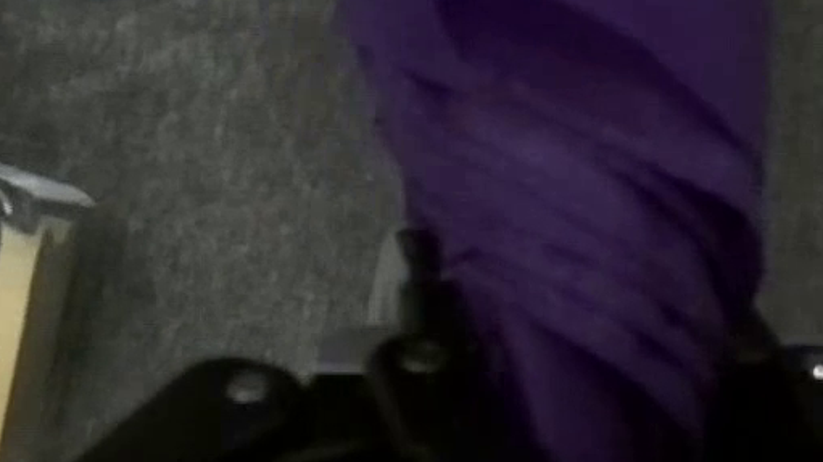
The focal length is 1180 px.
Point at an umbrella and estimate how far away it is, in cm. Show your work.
Pixel: (553, 20)
Endpoints: (369, 89), (766, 46)
Apparent size = √((766 − 369)² + (89 − 46)²) = 399 px
True size ≈ 4.6 cm
Distance = focal length × true size ÷ apparent size = 1180 × 4.6 ÷ 399 = 13.6 cm
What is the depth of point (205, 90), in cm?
25.2
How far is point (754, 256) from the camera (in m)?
0.136
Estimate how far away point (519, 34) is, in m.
0.131
